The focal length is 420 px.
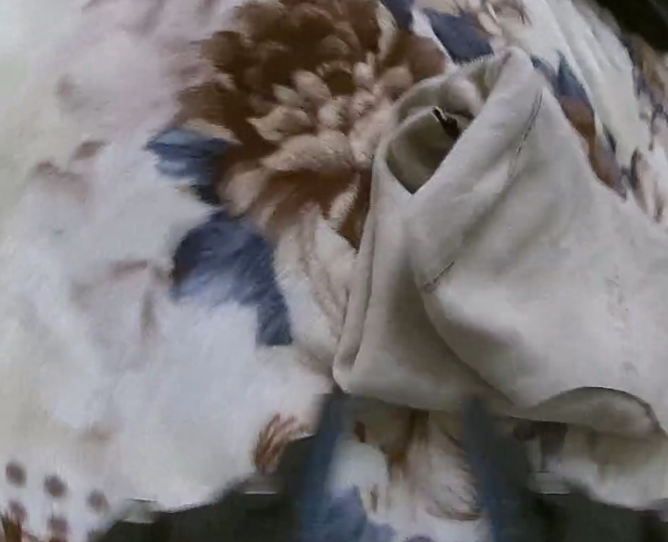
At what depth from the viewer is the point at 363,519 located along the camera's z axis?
18.1cm

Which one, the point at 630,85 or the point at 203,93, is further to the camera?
the point at 630,85

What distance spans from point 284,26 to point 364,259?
0.127 meters

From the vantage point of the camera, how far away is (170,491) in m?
0.151

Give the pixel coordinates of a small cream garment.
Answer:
[518,255]

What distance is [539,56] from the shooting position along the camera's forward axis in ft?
0.827

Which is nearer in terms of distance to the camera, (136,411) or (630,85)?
(136,411)

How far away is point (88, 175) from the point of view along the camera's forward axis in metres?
0.152

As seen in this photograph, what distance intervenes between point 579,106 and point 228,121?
0.256 meters

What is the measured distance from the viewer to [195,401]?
0.527 ft

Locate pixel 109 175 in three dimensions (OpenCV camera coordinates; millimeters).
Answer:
(-96, -41, 155)

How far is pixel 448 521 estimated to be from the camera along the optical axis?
0.195 meters

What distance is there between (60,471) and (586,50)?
45.6cm

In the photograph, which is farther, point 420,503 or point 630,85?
point 630,85

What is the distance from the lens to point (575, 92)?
26.2 centimetres

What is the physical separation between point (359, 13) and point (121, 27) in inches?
5.03

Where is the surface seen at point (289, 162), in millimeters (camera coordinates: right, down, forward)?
(-21, -49, 183)

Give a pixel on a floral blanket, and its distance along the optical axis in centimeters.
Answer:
(78, 161), 15.0 centimeters

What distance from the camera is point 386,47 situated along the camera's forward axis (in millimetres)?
208
